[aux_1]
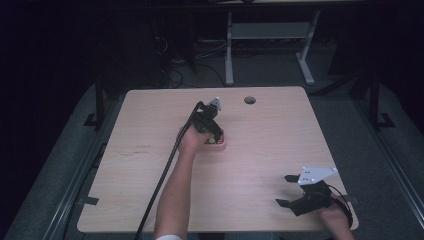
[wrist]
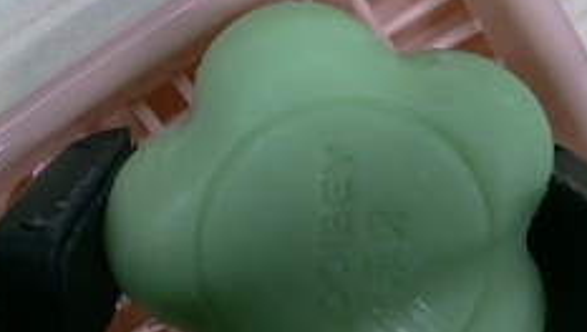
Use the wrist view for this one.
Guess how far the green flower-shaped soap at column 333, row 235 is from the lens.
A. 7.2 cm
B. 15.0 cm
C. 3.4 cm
A
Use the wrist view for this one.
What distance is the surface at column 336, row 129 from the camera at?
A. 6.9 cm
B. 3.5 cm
A
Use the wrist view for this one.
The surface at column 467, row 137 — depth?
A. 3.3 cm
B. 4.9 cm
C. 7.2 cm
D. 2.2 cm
C
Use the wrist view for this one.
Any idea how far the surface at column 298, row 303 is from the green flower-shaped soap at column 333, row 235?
1.0 cm
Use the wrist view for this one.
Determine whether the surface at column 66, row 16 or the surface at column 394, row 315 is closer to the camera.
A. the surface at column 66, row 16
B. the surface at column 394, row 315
B
